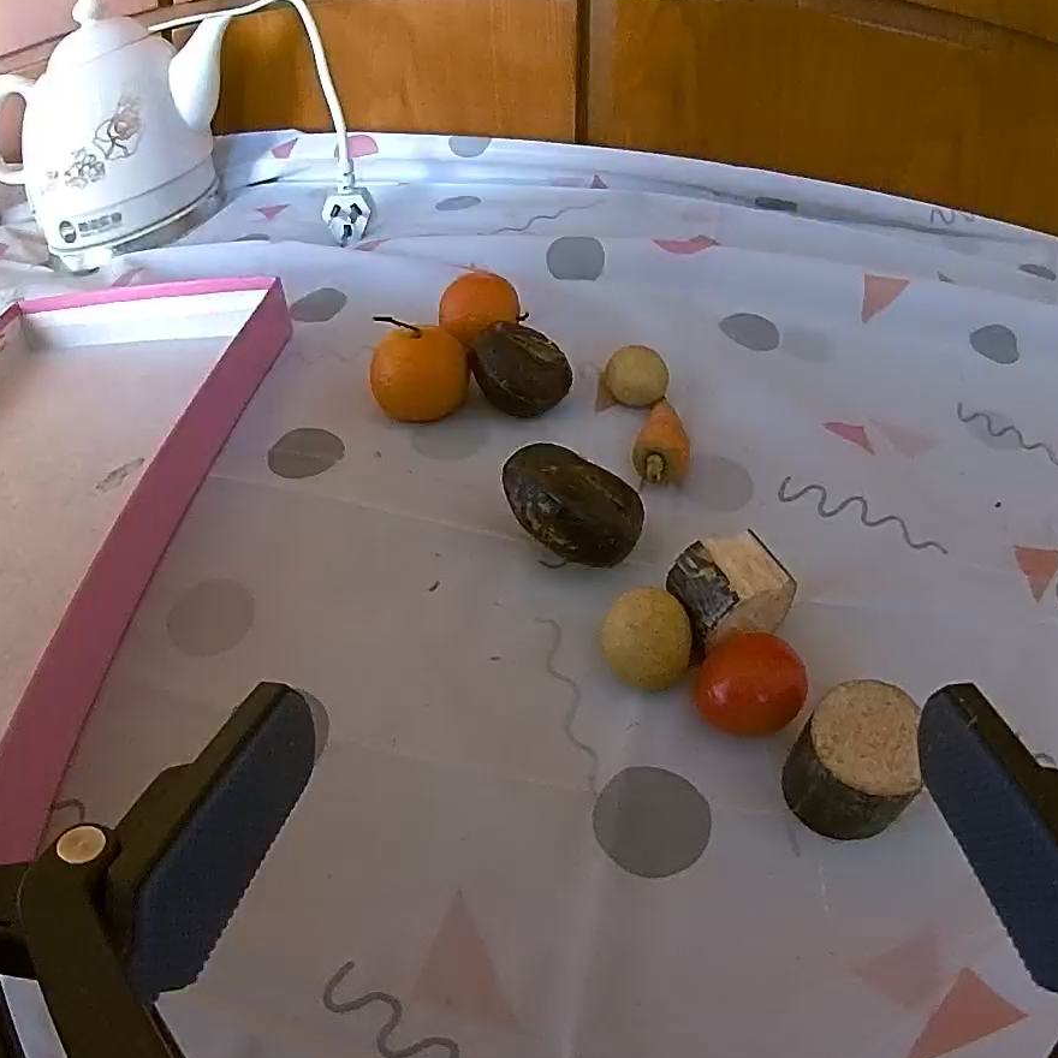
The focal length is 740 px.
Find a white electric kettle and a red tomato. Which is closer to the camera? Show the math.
White electric kettle: pixel (106, 153), depth: about 37.2 cm
Red tomato: pixel (749, 682), depth: about 18.7 cm
Comparison: 18.7 < 37.2
Answer: red tomato
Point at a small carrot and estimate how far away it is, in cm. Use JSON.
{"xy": [663, 441], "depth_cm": 26.5}
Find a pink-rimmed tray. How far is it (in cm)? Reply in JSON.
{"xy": [152, 495], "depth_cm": 21.3}
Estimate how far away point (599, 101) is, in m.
0.483
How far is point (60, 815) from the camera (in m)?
0.146
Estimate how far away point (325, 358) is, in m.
0.317
